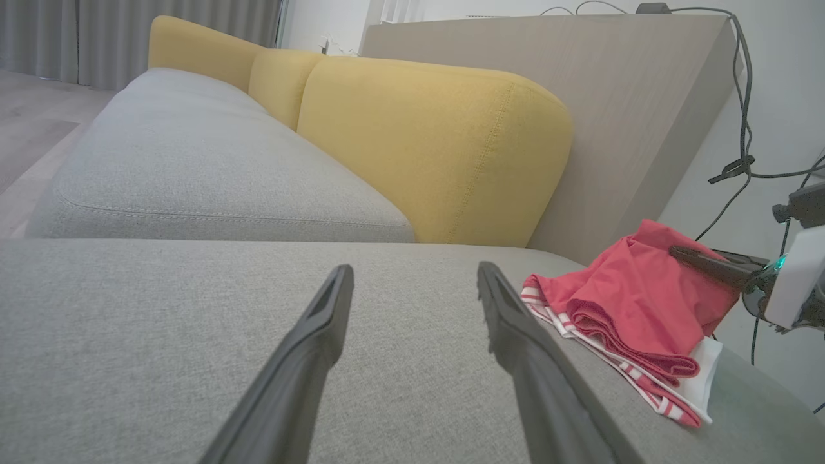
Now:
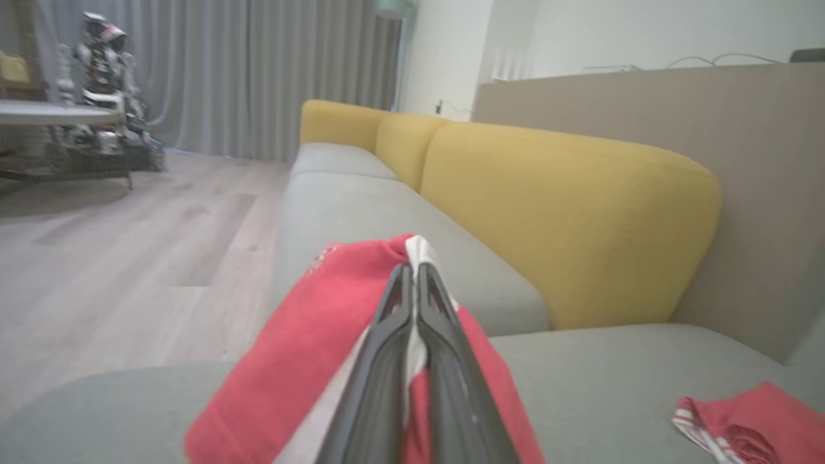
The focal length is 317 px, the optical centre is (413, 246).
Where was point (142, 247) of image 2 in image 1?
out of view
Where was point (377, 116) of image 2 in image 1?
[251, 50]
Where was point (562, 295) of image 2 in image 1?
[430, 221]
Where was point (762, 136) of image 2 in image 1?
[608, 79]
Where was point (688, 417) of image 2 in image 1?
[534, 295]
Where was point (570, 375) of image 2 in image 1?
[420, 265]
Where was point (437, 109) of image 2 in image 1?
[322, 51]
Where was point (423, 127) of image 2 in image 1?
[301, 61]
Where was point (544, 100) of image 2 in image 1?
[429, 43]
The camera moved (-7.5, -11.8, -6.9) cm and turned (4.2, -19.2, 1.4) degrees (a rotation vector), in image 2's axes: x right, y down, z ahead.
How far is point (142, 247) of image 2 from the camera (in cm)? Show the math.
Same point in image 1: out of view, so can't triangulate
Estimated depth ~ 123.6 cm
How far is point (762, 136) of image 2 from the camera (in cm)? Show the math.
Same point in image 1: (608, 79)
Lens distortion: too large to triangulate
Estimated depth ~ 60.1 cm
